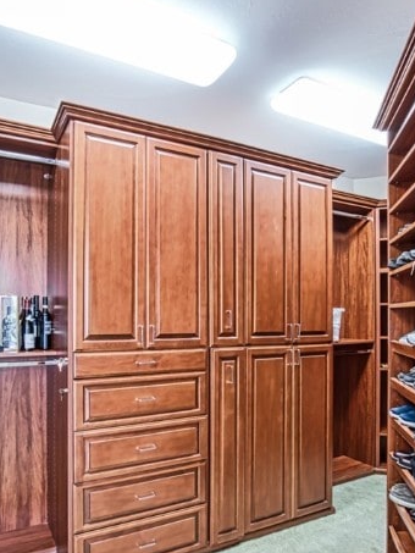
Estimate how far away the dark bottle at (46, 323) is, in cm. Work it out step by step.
Edges: (45, 296), (45, 350)
True size ≈ 32.4 cm
Size in the image = 350 - 296 = 54 px
Focal length ≈ 390 px
Distance = focal length × true size / size in the image = 390 × 32.4 / 54 = 234.0 cm
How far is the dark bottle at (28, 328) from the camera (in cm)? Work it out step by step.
Edges: (29, 297), (28, 351)
True size ≈ 31.6 cm
Size in the image = √((29 - 28)² + (351 - 297)²) = 54 px
Distance = focal length × true size / size in the image = 390 × 31.6 / 54 = 228.2 cm
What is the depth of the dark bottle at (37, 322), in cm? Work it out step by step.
Edges: (36, 295), (39, 349)
True size ≈ 32.7 cm
Size in the image = √((39 - 36)² + (349 - 295)²) = 54 px
Distance = focal length × true size / size in the image = 390 × 32.7 / 54 = 236.2 cm
